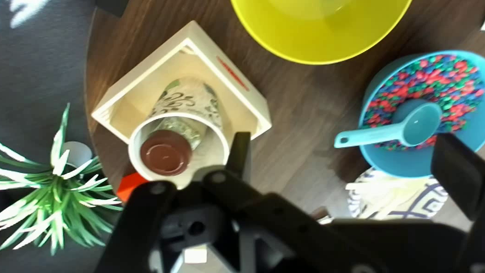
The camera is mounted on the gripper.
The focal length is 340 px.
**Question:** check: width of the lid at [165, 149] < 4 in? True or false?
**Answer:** true

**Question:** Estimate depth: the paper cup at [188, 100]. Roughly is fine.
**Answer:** 13 in

